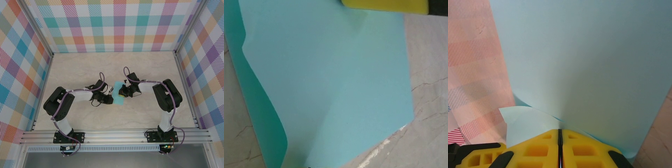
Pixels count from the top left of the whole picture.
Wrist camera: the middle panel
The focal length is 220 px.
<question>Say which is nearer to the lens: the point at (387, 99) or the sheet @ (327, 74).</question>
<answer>The sheet @ (327, 74).</answer>
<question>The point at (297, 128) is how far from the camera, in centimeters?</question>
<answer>9.0 cm.</answer>
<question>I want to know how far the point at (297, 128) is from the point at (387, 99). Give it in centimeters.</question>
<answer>5.8 cm.</answer>
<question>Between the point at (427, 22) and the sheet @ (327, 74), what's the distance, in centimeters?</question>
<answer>8.2 cm.</answer>
